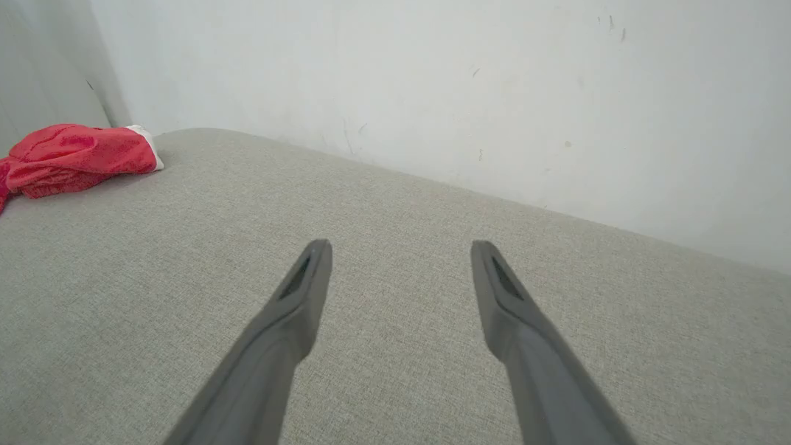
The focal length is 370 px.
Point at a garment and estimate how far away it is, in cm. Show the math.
Location: (45, 164)
Edges: (28, 134), (47, 195)
Apparent size = √((47 − 28)² + (195 − 134)²) = 64 px
Physical size ≈ 7.2 cm
Depth = focal length × physical size / apparent size = 370 × 7.2 / 64 = 41.6 cm
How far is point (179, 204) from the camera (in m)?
0.393
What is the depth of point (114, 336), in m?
0.257
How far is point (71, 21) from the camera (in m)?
0.907
